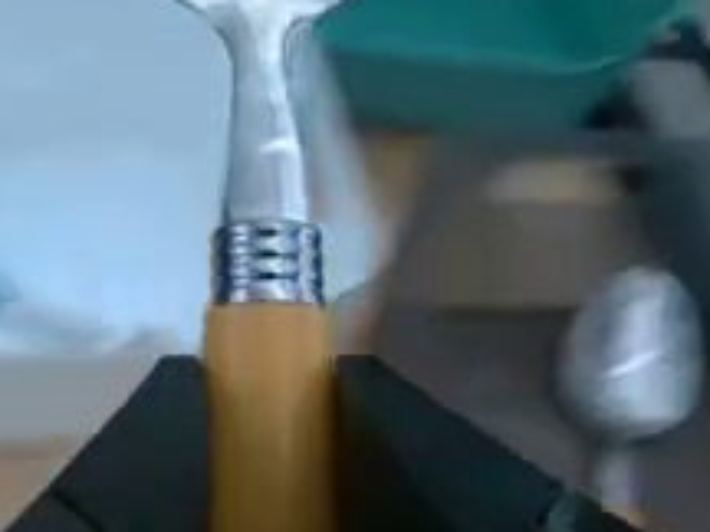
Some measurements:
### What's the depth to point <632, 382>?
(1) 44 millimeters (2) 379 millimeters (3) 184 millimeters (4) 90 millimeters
(2) 379 millimeters

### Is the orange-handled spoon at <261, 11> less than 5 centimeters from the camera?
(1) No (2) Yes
(1) No

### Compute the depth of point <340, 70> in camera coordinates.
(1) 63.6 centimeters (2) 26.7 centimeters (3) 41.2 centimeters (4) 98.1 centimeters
(3) 41.2 centimeters

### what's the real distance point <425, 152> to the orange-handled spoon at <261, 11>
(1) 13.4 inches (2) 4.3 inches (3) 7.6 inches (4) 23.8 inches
(1) 13.4 inches

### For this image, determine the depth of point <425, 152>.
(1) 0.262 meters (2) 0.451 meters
(2) 0.451 meters

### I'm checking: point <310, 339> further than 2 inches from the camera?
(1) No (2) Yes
(2) Yes

